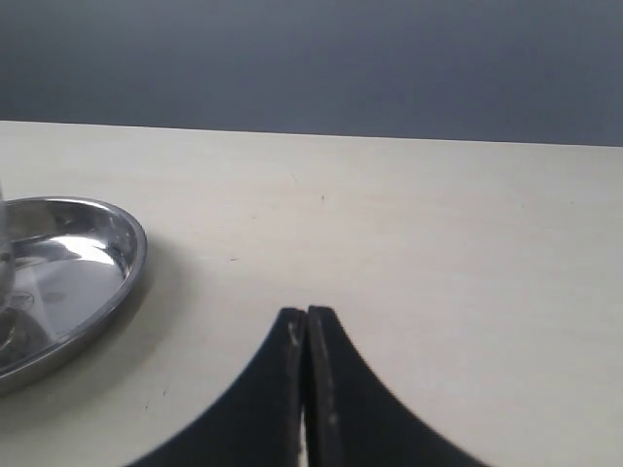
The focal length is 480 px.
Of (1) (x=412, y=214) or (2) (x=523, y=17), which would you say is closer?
(1) (x=412, y=214)

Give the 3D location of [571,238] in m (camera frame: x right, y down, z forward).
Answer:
(0.226, 0.021, 0.419)

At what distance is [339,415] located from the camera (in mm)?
72

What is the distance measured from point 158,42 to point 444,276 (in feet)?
2.344

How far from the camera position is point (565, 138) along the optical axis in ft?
2.688

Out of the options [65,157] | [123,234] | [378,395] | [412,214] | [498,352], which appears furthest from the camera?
[65,157]

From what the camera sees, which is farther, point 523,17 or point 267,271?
point 523,17

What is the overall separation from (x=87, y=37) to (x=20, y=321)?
0.705 metres

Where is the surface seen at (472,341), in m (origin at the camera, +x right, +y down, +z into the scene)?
(0.110, 0.086, 0.326)

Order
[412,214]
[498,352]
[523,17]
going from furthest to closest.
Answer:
1. [523,17]
2. [412,214]
3. [498,352]

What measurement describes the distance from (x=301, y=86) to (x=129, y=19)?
320 mm

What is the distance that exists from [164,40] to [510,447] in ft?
2.722

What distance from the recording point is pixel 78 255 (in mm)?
406

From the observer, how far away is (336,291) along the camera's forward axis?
372 mm

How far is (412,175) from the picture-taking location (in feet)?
1.719

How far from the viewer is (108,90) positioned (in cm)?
95.7

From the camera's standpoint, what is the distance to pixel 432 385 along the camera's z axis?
0.298 m

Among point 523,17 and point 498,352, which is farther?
point 523,17

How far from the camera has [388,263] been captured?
39.9cm

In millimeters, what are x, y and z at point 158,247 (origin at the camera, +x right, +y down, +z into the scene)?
(-133, 29, 422)

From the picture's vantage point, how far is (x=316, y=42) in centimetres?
81.7

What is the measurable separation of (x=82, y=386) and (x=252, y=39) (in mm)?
676

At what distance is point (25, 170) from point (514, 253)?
0.534 meters
